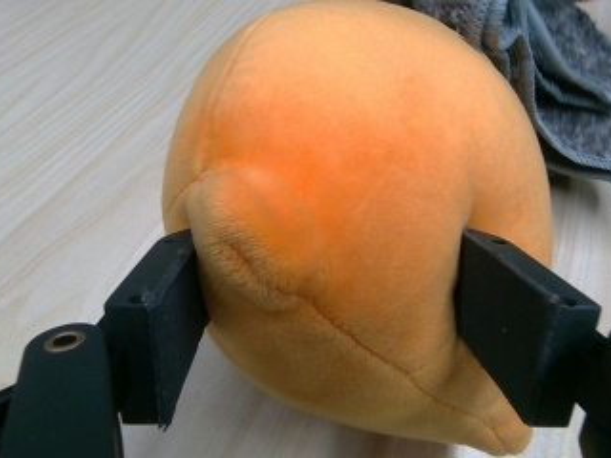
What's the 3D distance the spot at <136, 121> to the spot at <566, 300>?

Approx. 24 cm

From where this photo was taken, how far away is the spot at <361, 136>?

Approx. 8 cm

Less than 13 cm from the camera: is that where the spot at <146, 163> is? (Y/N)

N

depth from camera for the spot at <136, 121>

Approx. 24 cm

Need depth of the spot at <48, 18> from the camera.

Approx. 32 cm

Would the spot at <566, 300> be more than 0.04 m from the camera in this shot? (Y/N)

Y

